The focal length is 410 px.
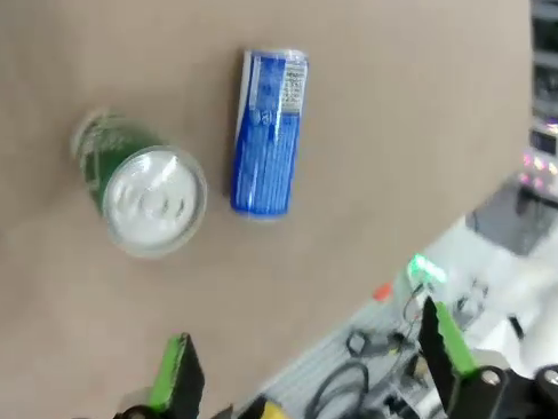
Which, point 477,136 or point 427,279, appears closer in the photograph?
point 477,136

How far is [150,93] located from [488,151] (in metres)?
0.551

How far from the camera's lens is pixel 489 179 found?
0.656 metres

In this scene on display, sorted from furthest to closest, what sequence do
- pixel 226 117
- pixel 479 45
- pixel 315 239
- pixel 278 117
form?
pixel 479 45 > pixel 315 239 > pixel 226 117 > pixel 278 117

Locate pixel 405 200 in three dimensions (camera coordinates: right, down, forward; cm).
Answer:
(16.6, -1.2, 52.9)

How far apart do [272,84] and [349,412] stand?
0.883 m

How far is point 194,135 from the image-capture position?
333mm

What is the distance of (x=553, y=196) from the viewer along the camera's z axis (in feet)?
7.958

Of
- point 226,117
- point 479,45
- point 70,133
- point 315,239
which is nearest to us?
point 70,133

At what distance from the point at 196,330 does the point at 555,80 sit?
2.429m

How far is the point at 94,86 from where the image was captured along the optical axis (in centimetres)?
27.2

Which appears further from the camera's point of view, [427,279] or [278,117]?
[427,279]

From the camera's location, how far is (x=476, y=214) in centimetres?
248.2

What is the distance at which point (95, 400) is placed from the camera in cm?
36.4

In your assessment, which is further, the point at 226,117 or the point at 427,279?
the point at 427,279

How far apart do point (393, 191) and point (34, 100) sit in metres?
0.413

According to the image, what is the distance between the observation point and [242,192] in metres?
0.337

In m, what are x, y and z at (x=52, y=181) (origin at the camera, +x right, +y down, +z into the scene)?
(-0.169, -0.021, 0.278)

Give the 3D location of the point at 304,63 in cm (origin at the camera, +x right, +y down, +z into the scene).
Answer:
(2.0, -11.3, 30.9)

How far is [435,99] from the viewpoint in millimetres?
493

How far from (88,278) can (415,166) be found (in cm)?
40.6

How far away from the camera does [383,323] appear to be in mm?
872

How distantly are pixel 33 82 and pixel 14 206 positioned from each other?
3.61 inches
